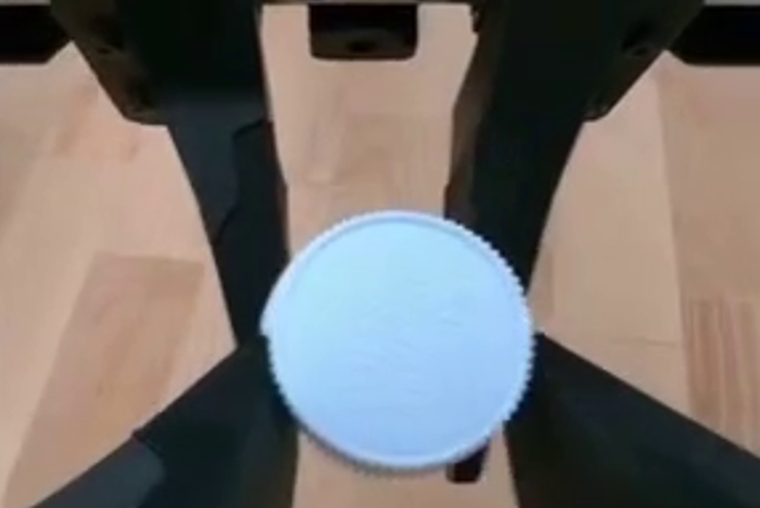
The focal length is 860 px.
How broad is the white cap in cm? Leave out the unit.

2.6

